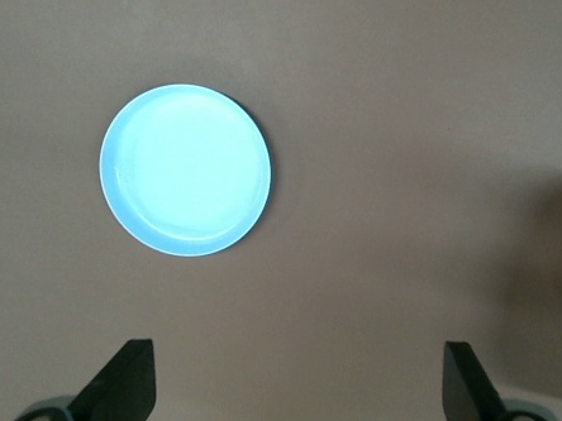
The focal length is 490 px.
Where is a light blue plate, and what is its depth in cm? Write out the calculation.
Pixel: (186, 168)
Opposite edges: (185, 85), (185, 256)
Size in pixels = 256 - 85 = 171 px
Real size ≈ 18.6 cm
Distance from the camera = focal length · real size / size in pixels = 490 · 18.6 / 171 = 53.3 cm
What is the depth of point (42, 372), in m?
0.585
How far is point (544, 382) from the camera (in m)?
0.565
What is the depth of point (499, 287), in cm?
54.9
